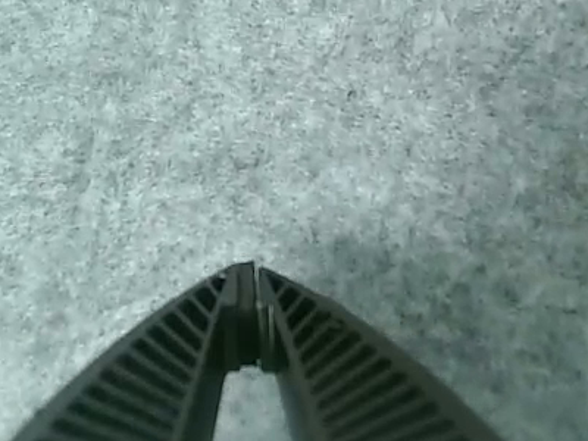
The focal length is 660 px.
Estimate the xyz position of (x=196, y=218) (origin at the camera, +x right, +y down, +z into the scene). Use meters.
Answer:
(-0.024, -0.001, 0.167)

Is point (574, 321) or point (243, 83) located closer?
point (574, 321)

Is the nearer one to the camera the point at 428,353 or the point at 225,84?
the point at 428,353

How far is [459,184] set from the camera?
16.4cm

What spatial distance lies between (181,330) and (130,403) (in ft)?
0.072

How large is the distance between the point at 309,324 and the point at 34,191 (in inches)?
3.73

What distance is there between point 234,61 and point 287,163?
0.108 ft

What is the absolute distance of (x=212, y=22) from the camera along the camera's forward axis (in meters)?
0.180

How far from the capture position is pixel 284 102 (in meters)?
0.173

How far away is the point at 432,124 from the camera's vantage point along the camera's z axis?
16.8cm

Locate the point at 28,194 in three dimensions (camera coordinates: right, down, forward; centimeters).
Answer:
(-6.8, -0.7, 17.2)

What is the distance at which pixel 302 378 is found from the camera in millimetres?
99

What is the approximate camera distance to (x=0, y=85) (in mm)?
180

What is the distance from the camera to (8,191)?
17.2cm

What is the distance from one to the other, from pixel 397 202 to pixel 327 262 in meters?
0.023

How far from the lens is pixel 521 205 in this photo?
0.161 meters

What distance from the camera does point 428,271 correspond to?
159 millimetres

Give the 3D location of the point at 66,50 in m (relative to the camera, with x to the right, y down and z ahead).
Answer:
(-0.063, -0.047, 0.181)

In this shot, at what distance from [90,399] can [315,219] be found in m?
0.081

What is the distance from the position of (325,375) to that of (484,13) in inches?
4.63
